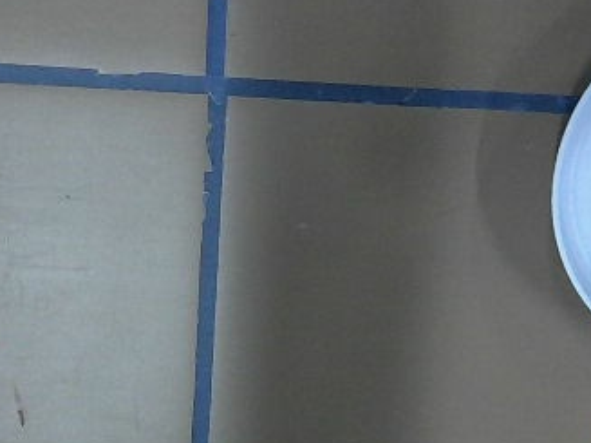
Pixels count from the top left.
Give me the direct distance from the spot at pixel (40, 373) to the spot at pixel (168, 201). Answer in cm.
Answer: 12.4 centimetres or so.
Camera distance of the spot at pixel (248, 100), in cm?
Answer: I'd estimate 44.9 centimetres.
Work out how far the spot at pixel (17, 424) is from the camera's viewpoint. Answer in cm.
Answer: I'd say 47.8 centimetres.
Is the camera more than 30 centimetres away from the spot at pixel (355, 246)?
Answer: Yep
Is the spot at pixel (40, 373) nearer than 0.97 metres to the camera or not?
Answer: Yep
